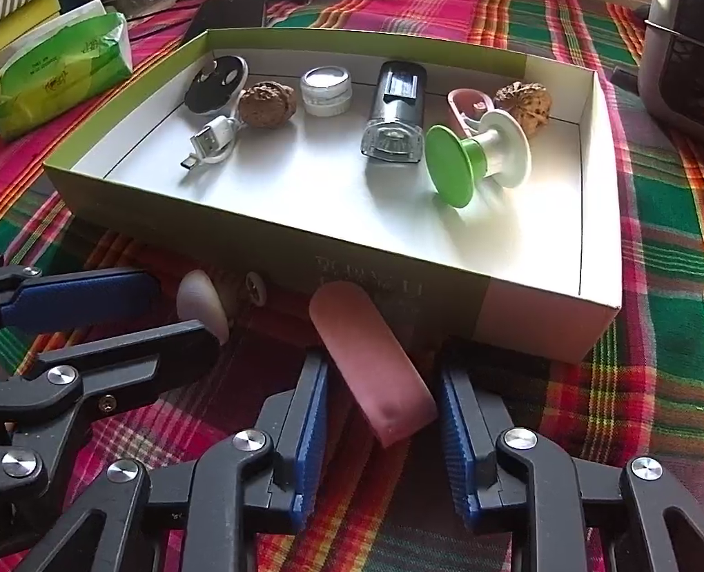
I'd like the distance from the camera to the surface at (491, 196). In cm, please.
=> 17 cm
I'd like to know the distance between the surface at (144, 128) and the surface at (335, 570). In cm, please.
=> 24 cm
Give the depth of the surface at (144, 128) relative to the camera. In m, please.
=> 0.22 m
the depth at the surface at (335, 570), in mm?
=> 98 mm
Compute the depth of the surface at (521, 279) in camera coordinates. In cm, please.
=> 14 cm
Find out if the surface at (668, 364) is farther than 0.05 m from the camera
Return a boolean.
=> true
